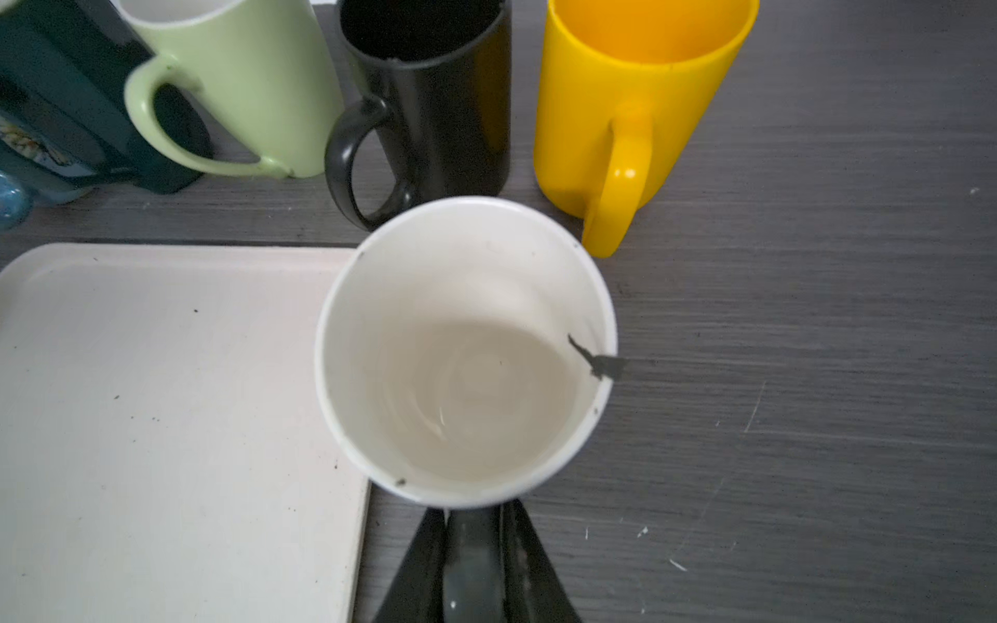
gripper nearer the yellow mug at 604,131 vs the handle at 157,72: The yellow mug
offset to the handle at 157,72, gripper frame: 14.3 cm to the left / 10.9 cm up / 13.0 cm forward
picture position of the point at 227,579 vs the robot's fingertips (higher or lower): Lower
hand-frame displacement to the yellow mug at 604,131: 5.8 cm to the right / 8.6 cm up / 10.7 cm forward
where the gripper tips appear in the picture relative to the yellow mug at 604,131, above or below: Below
